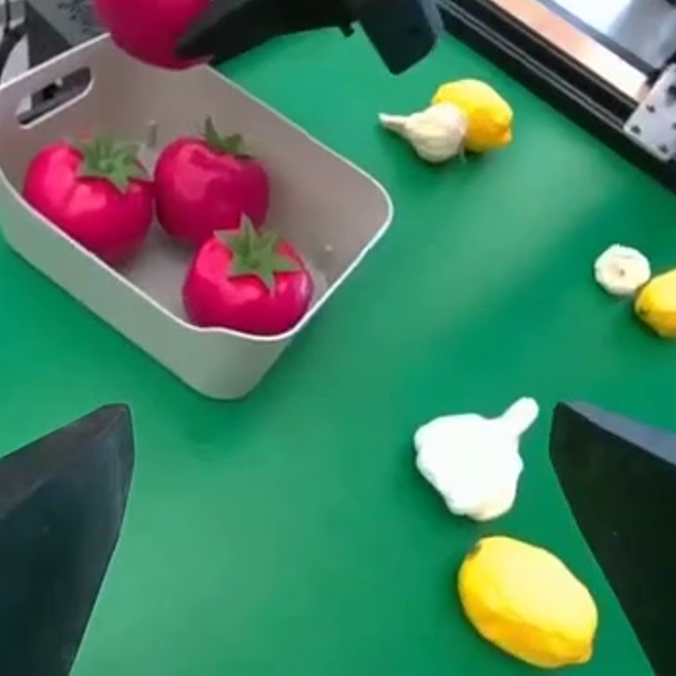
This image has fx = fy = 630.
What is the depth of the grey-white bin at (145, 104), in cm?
36.4
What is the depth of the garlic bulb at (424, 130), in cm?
48.2
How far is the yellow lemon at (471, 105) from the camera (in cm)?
50.9
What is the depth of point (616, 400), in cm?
43.0
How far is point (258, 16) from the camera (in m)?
0.273
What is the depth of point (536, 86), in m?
0.619
